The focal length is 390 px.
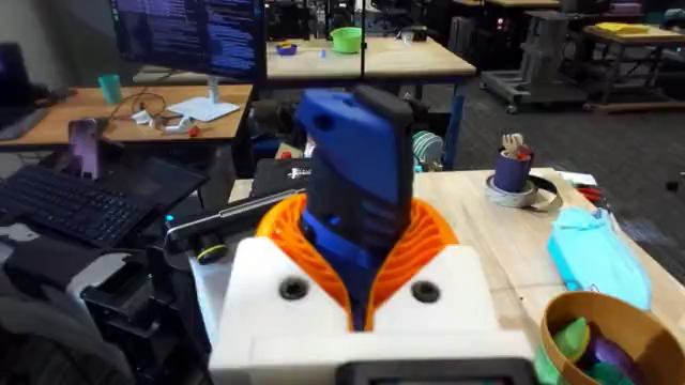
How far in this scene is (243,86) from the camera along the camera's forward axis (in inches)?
75.51

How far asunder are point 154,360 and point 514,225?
669 mm

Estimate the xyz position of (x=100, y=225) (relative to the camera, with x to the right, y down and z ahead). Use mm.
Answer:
(-470, 73, 743)

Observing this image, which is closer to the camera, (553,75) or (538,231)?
(538,231)

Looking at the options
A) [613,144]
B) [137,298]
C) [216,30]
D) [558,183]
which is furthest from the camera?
[613,144]

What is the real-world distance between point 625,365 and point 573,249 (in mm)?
218

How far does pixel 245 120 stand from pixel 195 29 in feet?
1.273

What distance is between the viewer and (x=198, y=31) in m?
1.489

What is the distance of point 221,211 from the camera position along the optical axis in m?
0.259

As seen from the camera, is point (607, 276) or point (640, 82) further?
point (640, 82)

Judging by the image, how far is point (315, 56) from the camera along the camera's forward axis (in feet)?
9.208

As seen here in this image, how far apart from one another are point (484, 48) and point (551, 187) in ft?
15.966

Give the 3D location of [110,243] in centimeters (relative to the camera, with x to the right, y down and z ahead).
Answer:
(-42.3, 10.1, 70.0)

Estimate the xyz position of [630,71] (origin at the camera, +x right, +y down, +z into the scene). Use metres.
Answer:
(3.524, -1.443, 4.851)

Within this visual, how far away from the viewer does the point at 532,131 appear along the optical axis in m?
3.715

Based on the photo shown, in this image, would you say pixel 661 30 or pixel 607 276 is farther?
pixel 661 30

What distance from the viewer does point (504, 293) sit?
61.4 centimetres

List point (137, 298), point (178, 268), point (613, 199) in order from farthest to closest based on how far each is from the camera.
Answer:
point (613, 199)
point (137, 298)
point (178, 268)

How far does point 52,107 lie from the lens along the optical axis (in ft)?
5.218

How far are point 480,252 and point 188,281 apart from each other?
0.557 m

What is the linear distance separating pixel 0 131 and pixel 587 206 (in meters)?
1.826

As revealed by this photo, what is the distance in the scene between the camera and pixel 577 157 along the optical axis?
126.62 inches

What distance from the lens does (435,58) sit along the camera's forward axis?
2746mm
